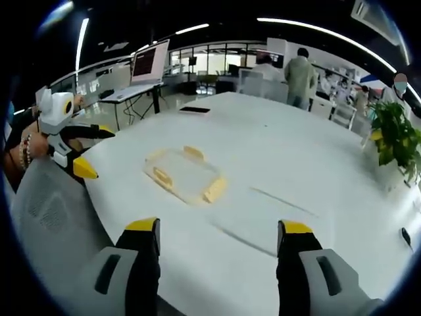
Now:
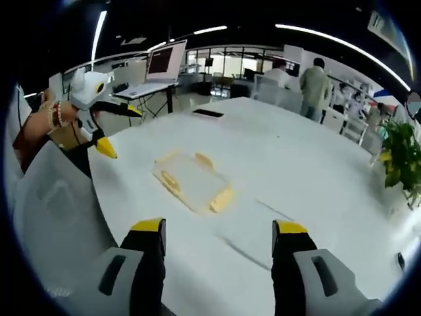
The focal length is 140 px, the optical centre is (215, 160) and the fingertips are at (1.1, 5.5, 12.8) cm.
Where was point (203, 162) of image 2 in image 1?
[193, 155]
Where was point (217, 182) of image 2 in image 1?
[208, 173]
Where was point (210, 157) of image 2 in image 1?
[201, 150]
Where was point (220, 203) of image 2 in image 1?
[213, 193]
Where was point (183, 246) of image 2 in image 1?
[178, 239]
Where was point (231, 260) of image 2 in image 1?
[229, 248]
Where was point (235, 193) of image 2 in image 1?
[227, 183]
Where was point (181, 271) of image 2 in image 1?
[175, 269]
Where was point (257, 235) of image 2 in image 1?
[254, 221]
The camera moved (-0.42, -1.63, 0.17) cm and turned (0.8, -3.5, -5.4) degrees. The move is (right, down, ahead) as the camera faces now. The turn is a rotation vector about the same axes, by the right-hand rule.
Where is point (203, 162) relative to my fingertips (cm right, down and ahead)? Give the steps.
Match in image 1: (193, 155)
Lens distortion: small
With the camera's turn undone = (193, 155) rotated by (-0.8, 3.5, 5.4) degrees = (202, 155)
Shift in y = 155 − 162 = -7 px, too small to triangulate
Estimated depth ≈ 33.3 cm
Right of the camera = (x − centre x) × depth ÷ focal length = (203 − 215) × 33.3 ÷ 140 = -2.9 cm
Down from the camera = (y − centre y) × depth ÷ focal length = (162 − 160) × 33.3 ÷ 140 = 0.5 cm
Offset = (right, down, depth) − fingertips = (-2.9, 0.5, 33.3) − (1.1, 5.5, 12.8) = (-4.0, -5.0, 20.5) cm
Is that point where the fingertips would close? no
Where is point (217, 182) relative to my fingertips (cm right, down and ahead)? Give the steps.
Match in image 1: (208, 173)
Lens distortion: small
With the camera's turn undone = (208, 173) rotated by (-0.8, 3.5, 5.4) degrees = (215, 175)
Shift in y = 175 − 182 = -7 px, too small to triangulate
Estimated depth ≈ 30.2 cm
Right of the camera ≈ 0.5 cm
Down from the camera ≈ 4.9 cm
Offset = (right, down, depth) − fingertips = (0.5, 4.9, 30.2) − (1.1, 5.5, 12.8) = (-0.6, -0.6, 17.4) cm
Is that point where the fingertips would close? no
